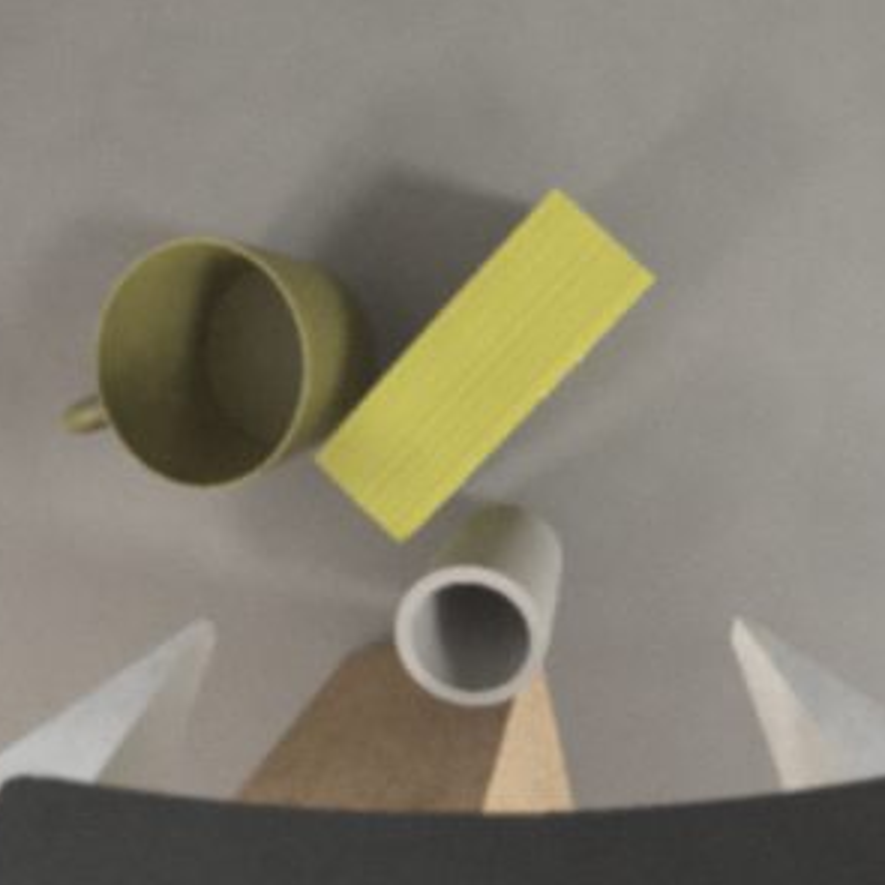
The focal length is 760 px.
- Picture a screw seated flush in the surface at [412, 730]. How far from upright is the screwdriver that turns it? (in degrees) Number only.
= 90
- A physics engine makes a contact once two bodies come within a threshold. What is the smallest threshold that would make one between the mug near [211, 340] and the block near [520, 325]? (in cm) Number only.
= 0.6
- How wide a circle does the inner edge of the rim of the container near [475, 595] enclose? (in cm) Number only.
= 3.5
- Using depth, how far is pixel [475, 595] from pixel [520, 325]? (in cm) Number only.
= 11.4
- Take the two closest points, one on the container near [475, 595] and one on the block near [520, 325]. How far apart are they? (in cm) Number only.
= 1.1
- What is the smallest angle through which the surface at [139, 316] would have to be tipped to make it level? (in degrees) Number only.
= 89
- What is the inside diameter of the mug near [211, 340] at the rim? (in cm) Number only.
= 7.4
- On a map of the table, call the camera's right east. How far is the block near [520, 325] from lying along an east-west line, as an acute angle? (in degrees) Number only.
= 48
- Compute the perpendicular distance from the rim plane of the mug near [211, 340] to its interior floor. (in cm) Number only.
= 6.8
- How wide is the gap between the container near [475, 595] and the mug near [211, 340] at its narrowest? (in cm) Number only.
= 5.4
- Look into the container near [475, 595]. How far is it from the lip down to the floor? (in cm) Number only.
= 7.0
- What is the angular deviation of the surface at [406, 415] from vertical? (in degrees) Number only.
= 90
